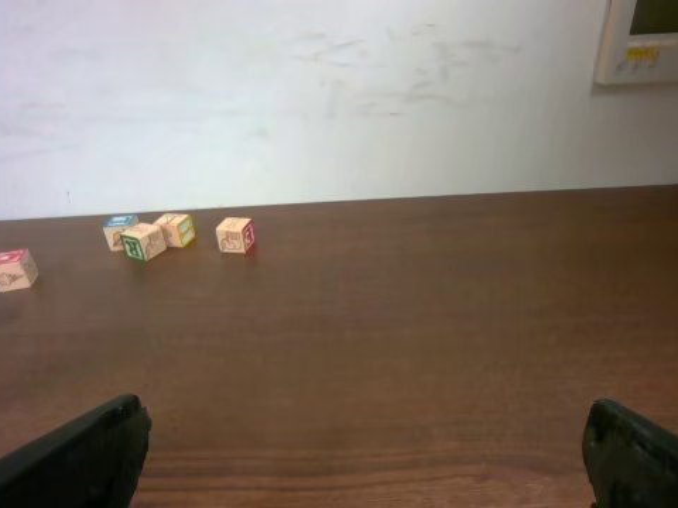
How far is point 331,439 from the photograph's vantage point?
0.29 metres

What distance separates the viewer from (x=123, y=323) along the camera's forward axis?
0.41 metres

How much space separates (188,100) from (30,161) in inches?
8.88

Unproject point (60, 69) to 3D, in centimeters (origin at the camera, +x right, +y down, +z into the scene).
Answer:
(-32.5, -21.6, 54.8)

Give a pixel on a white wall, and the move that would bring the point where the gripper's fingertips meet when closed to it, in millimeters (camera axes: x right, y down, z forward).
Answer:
[338,98], offset (-5, -227, 469)

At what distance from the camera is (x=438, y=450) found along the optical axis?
0.28 metres

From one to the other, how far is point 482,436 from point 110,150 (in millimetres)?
552

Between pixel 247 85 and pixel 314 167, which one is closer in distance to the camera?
pixel 247 85

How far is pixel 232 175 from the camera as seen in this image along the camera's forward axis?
616 millimetres

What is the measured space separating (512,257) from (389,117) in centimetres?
23.5

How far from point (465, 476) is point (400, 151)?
1.404 ft

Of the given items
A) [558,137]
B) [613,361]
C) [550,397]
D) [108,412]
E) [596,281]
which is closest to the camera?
[108,412]

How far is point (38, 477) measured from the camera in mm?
67

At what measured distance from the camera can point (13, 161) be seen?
1.979 feet

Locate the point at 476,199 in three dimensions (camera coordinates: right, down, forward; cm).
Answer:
(18.8, -7.4, 61.4)

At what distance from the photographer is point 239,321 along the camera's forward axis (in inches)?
16.10

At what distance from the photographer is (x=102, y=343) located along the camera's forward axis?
0.39 meters

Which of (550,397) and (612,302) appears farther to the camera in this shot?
(612,302)
